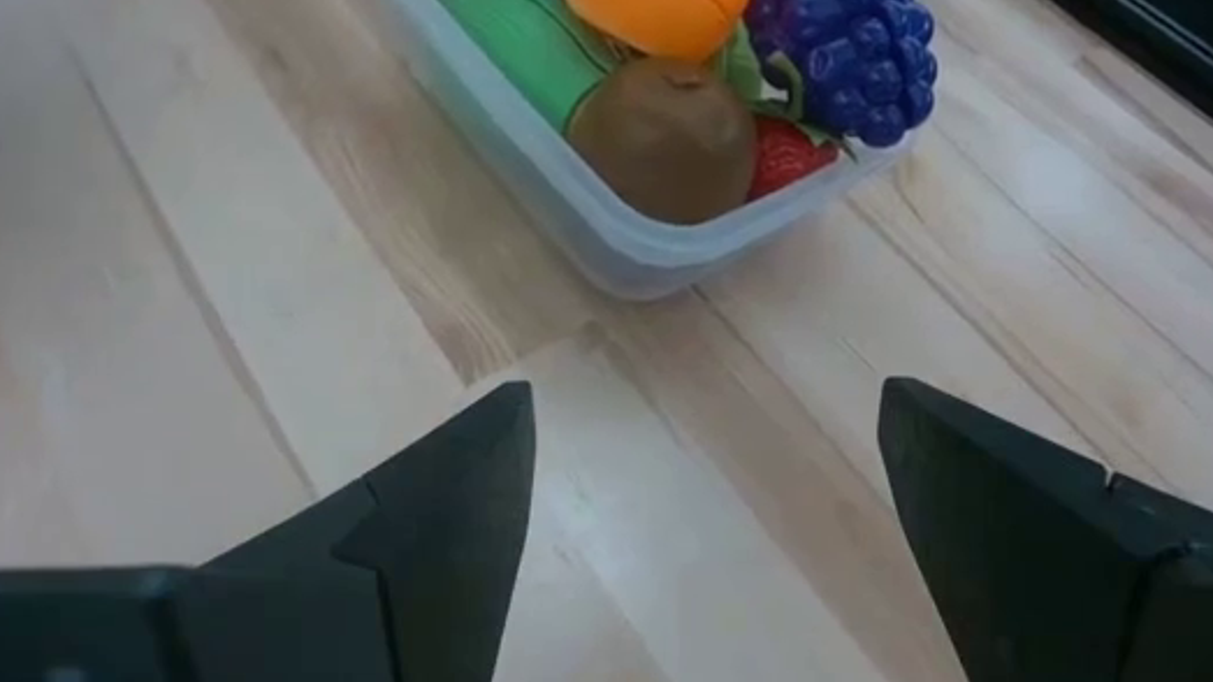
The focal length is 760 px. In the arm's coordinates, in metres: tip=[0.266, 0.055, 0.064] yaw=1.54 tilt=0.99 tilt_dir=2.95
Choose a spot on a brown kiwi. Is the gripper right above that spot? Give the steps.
Brown kiwi: at (664, 121)
Spot straight below the gripper: (588, 565)
Error right in the image ≈ 0.002 m
Error up in the image ≈ 0.090 m
Image right, in the arm's axes = (cos(yaw), sin(yaw)) = (cos(1.54), sin(1.54)) = (0.031, 1.000)
Image up, in the arm's axes = (-sin(yaw), cos(yaw)) = (-1.000, 0.031)
Move = error right × image right + error up × image up = 0.002 × (0.031, 1.000) + 0.090 × (-1.000, 0.031) = (-0.090, 0.005) m
Goal = tip + move = (0.266, 0.055) + (-0.090, 0.005) = (0.176, 0.060) m
Distance to move = √((-0.090)² + 0.005²) = 0.090 m
Lined up (within 0.02 m)? 0.090 ≥ 0.02, so no
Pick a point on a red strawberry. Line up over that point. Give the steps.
Red strawberry: at (792, 156)
Spot straight below the gripper: (588, 565)
Error right in the image ≈ 0.043 m
Error up in the image ≈ 0.100 m
Image right, in the arm's axes = (cos(yaw), sin(yaw)) = (cos(1.54), sin(1.54)) = (0.031, 1.000)
Image up, in the arm's axes = (-sin(yaw), cos(yaw)) = (-1.000, 0.031)
Move = error right × image right + error up × image up = 0.043 × (0.031, 1.000) + 0.100 × (-1.000, 0.031) = (-0.099, 0.046) m
Goal = tip + move = (0.266, 0.055) + (-0.099, 0.046) = (0.167, 0.101) m
Distance to move = √((-0.099)² + 0.046²) = 0.109 m
Lined up before the move (within 0.02 m)? 0.109 ≥ 0.02, so no
